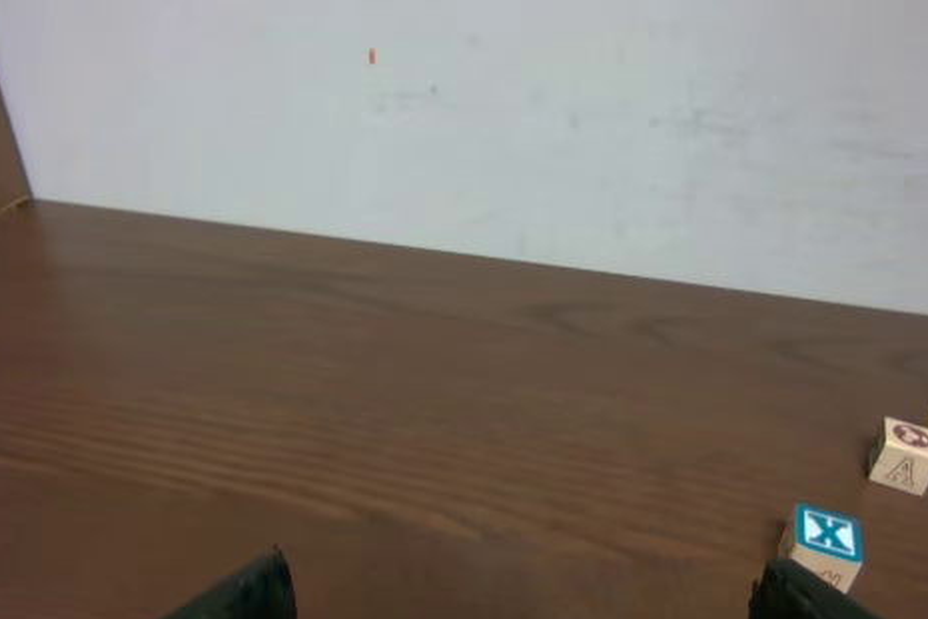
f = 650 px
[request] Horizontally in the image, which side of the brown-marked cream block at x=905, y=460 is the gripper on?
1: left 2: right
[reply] 1
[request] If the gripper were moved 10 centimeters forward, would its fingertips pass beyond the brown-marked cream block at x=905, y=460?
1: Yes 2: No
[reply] 2
